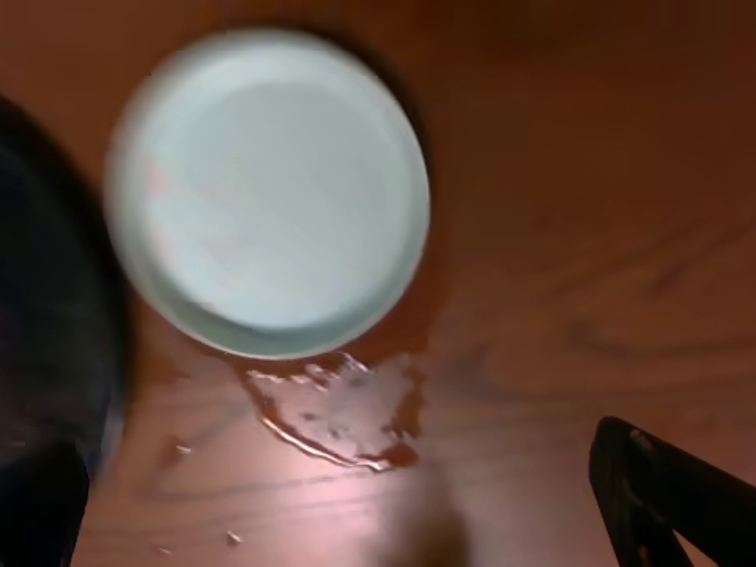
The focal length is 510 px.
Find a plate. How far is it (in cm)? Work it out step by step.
Location: (270, 178)
Edges: (259, 32), (275, 358)
Span in pixels = √((275 - 259)² + (358 - 32)²) = 326 px
True span ≈ 19.7 cm
Distance from the camera = focal length × true span / span in pixels = 510 × 19.7 / 326 = 30.8 cm
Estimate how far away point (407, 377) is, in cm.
32.7
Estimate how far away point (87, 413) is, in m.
0.35
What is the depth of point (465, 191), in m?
0.31
